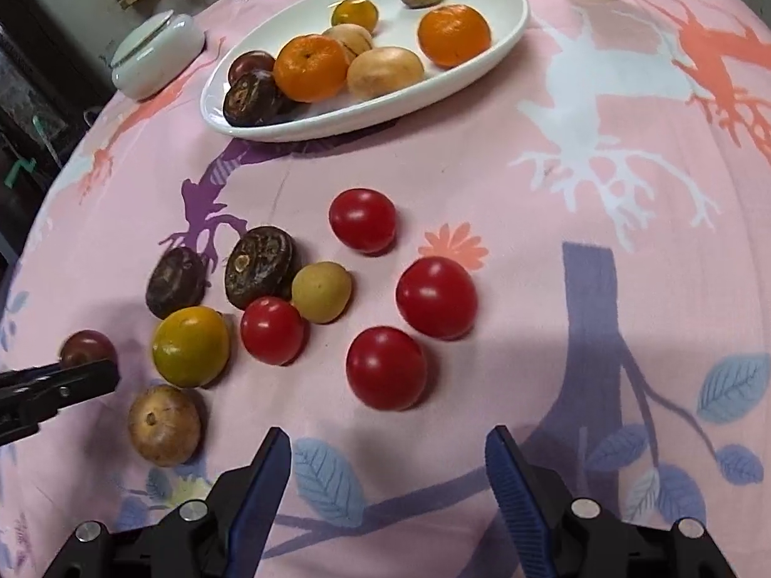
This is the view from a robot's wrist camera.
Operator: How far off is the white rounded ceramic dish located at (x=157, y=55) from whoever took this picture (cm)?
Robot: Roughly 31.3 cm.
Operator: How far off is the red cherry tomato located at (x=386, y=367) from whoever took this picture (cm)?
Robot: Roughly 13.4 cm.
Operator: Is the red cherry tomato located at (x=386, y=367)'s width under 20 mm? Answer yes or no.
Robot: No.
